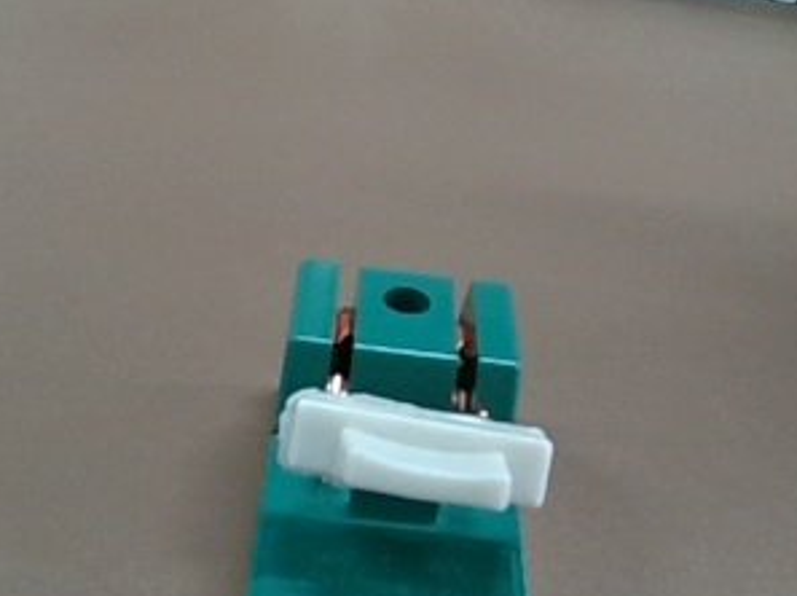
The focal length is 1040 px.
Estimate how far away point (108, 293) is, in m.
0.26
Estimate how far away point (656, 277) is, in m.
0.30
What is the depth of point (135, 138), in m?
0.32
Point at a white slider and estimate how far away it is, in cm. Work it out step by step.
Pixel: (377, 444)
Edge pixels: (279, 426), (545, 477)
Apparent size = sqrt((545 - 279)**2 + (477 - 426)**2) = 271 px
True size ~ 3.7 cm
Depth = focal length * true size / apparent size = 1040 * 3.7 / 271 = 14.2 cm
